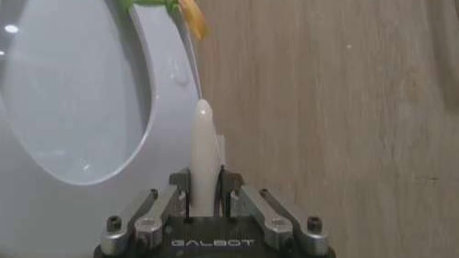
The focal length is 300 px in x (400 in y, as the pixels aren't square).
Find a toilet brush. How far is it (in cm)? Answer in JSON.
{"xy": [204, 148], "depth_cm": 20.5}
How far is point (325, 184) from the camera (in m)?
0.618
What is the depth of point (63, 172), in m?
0.387
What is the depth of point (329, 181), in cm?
61.2
